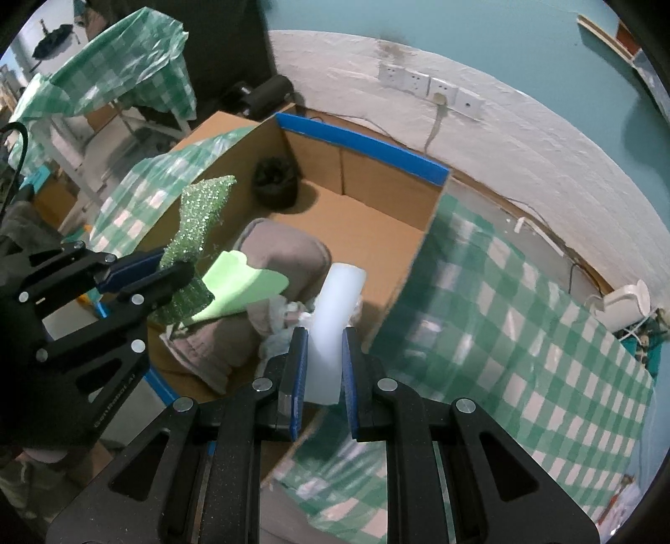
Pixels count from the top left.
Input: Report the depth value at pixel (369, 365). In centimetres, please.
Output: Approx. 8.9 cm
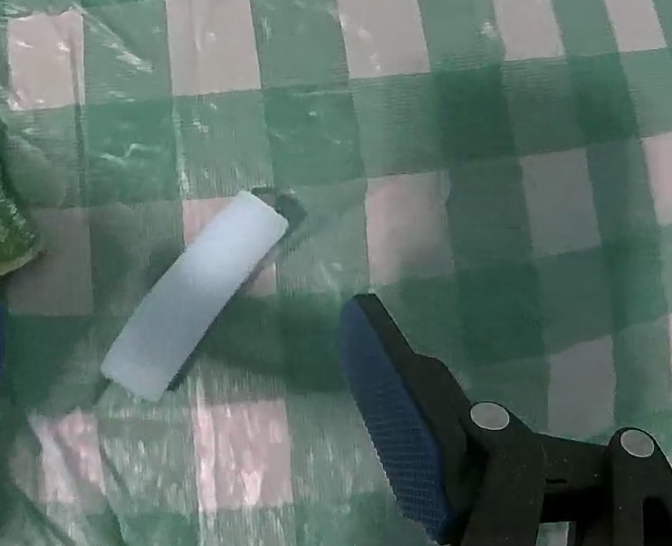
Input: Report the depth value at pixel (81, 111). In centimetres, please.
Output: Approx. 16.2 cm
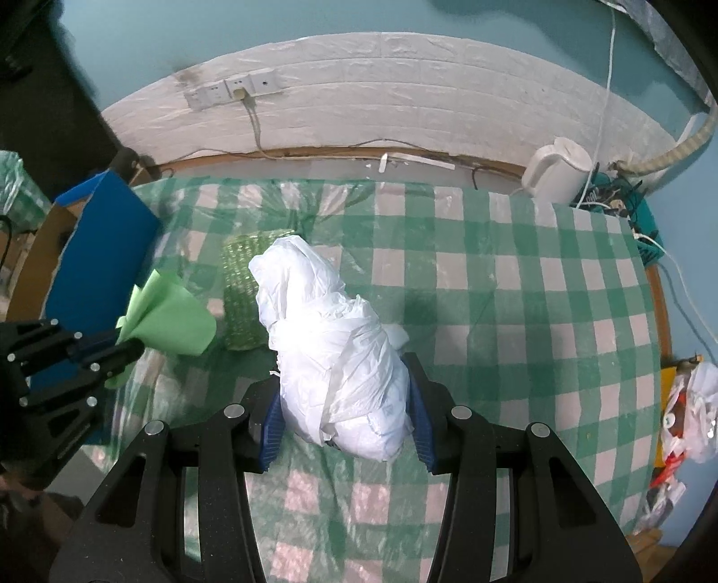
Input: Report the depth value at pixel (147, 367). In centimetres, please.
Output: Approx. 21.1 cm
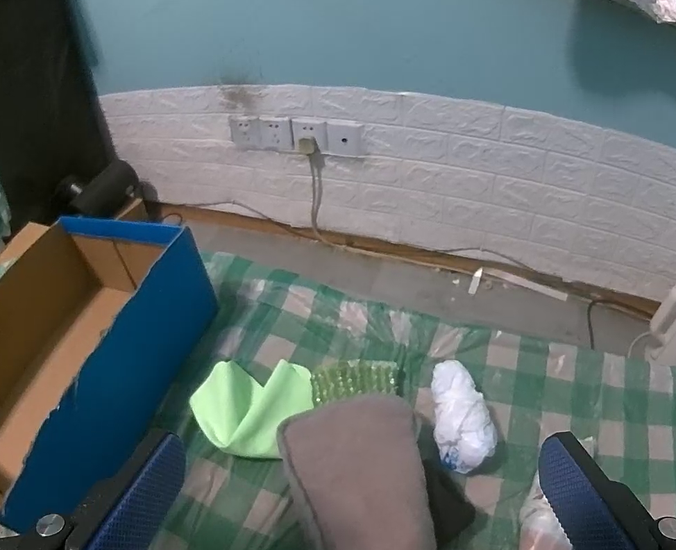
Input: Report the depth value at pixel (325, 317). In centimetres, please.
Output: Approx. 41.9 cm
